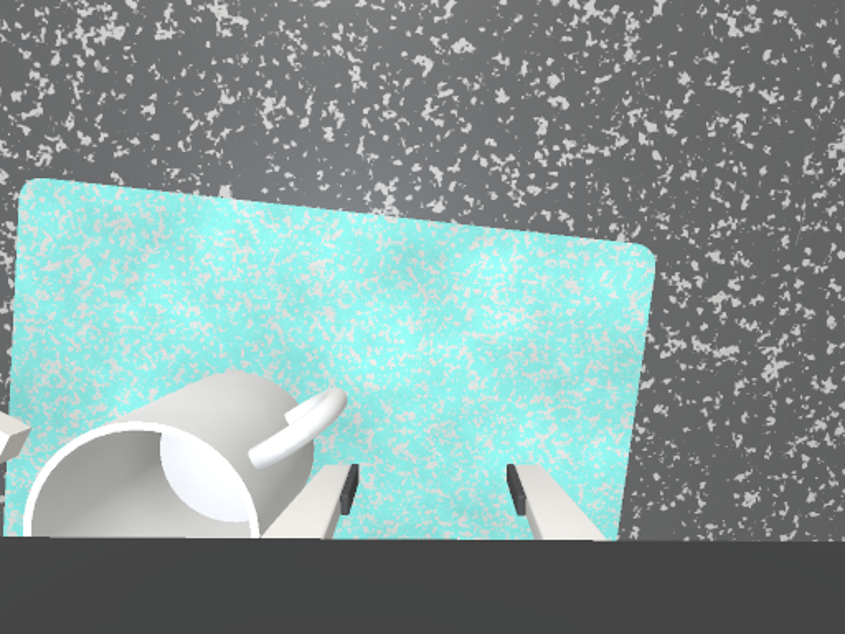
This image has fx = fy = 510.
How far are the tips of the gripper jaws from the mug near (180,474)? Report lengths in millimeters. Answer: 203 mm
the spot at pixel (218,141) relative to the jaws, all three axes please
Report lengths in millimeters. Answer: Left: 113 mm / up: 112 mm / forward: 152 mm
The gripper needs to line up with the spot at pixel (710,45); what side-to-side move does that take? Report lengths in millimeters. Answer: Right: 145 mm
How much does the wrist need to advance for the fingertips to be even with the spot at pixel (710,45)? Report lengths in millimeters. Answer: 162 mm
